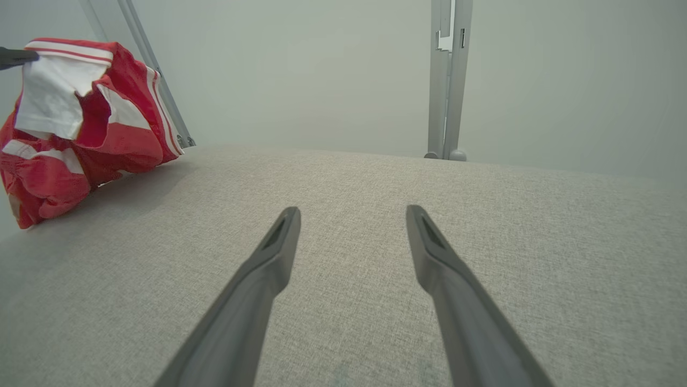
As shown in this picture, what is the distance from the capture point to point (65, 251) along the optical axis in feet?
0.994

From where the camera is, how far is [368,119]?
0.699 meters

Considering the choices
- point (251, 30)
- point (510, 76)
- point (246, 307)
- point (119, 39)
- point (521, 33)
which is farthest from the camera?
point (119, 39)

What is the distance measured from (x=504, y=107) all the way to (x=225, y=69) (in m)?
0.792

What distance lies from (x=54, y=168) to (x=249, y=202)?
0.256m

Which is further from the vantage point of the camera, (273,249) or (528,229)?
(528,229)

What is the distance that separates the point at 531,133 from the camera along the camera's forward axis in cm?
55.8

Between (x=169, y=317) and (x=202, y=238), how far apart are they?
88mm

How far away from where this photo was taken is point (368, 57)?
616 millimetres

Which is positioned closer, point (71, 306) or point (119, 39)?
point (71, 306)

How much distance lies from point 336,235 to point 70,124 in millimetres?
328

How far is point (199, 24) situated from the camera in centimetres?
77.5

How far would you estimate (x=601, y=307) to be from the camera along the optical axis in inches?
6.37

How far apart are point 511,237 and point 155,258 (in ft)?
1.090

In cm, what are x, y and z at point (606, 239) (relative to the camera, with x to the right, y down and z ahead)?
(21.3, 3.9, 20.7)

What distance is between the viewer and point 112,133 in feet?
0.977

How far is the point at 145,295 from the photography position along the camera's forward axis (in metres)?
0.224

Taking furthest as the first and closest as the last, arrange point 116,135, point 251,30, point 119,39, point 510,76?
point 119,39
point 251,30
point 510,76
point 116,135

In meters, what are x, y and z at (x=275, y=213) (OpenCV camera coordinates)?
(-0.075, 0.024, 0.292)

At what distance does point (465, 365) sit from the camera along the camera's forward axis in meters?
0.060

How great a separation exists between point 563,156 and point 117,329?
0.760 metres

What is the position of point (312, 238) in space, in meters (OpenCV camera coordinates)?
(-0.029, 0.044, 0.248)

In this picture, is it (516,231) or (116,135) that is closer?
(516,231)
